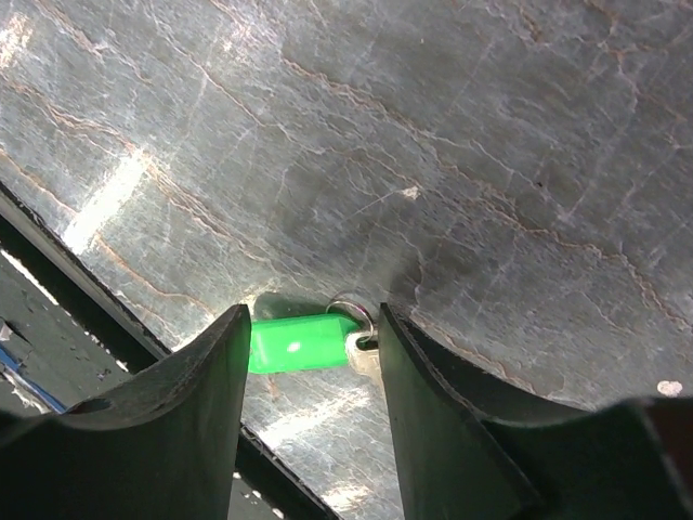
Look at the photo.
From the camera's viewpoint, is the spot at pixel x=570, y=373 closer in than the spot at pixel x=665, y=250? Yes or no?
no
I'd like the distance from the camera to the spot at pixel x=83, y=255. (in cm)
It's roughly 17.9 cm from the lens.
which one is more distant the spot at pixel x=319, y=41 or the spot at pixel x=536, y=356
My answer is the spot at pixel x=536, y=356.
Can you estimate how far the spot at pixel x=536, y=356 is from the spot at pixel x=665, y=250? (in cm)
roughly 4.7 cm
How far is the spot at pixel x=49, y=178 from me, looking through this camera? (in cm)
Roughly 16.4 cm from the viewpoint.
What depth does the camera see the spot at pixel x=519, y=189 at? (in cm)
Maybe 12.7 cm.
